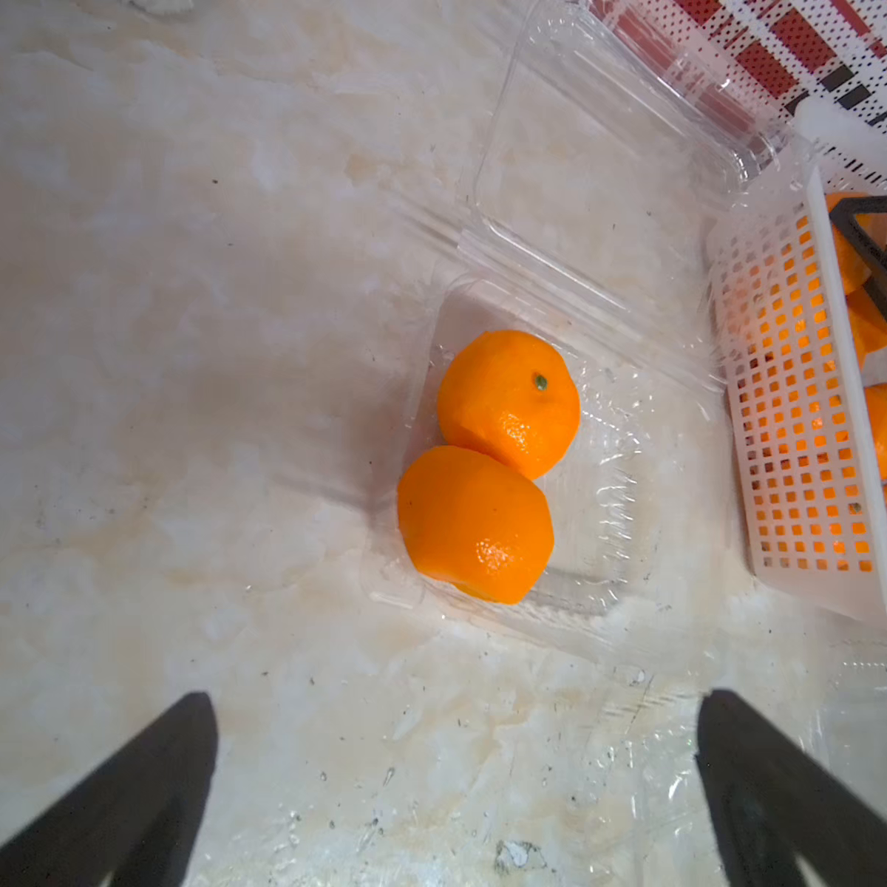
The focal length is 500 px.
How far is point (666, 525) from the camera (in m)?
0.343
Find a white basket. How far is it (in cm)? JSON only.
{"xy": [820, 537], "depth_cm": 31.4}
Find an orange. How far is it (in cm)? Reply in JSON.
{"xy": [474, 519], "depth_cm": 21.0}
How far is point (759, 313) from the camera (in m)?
0.363
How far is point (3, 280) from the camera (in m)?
0.194
